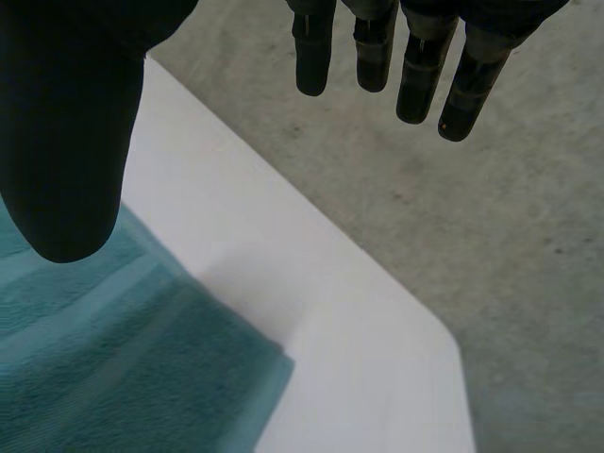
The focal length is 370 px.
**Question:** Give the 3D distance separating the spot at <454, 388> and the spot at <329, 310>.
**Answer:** About 21.9 centimetres

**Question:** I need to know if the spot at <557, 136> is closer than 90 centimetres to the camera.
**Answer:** Yes

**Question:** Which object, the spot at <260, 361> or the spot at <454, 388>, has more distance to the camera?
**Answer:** The spot at <454, 388>

